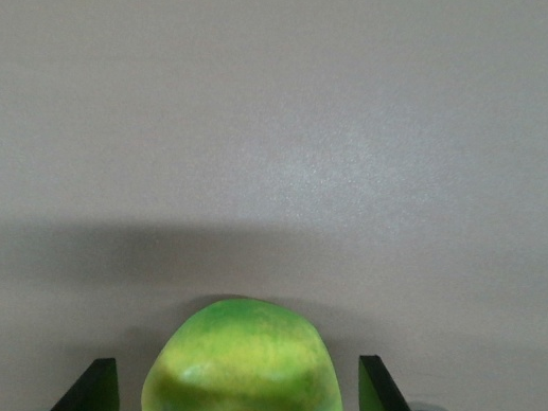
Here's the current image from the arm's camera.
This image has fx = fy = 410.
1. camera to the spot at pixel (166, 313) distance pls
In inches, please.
That's 7.9in.
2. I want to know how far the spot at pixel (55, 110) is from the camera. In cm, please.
20.2cm.
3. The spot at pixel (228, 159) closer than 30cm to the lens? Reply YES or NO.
YES
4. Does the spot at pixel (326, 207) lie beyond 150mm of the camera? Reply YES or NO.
YES
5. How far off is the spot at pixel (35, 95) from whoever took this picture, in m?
Roughly 0.202m from the viewpoint.
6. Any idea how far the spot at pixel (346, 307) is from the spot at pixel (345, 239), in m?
It comes to 0.034m.
